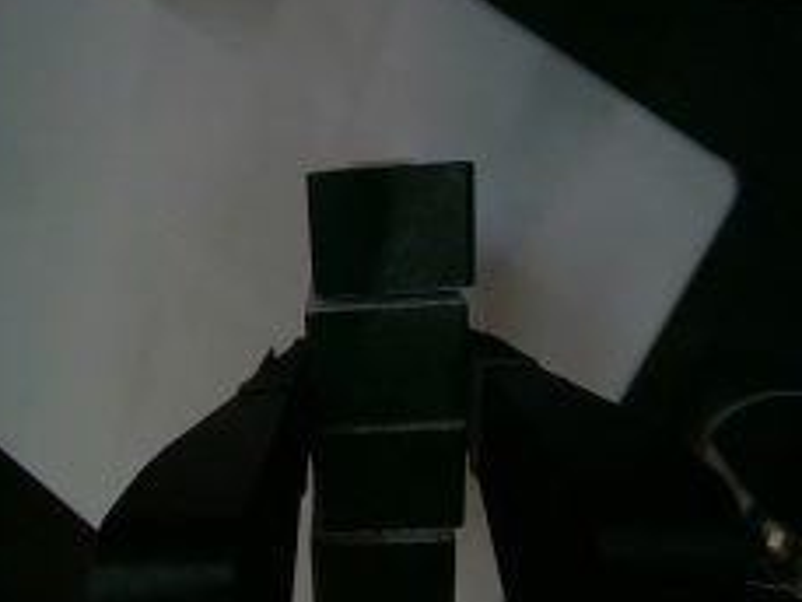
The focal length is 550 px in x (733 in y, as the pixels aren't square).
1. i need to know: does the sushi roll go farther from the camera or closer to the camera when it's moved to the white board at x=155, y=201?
Farther.
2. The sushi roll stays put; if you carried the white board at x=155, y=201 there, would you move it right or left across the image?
Right.
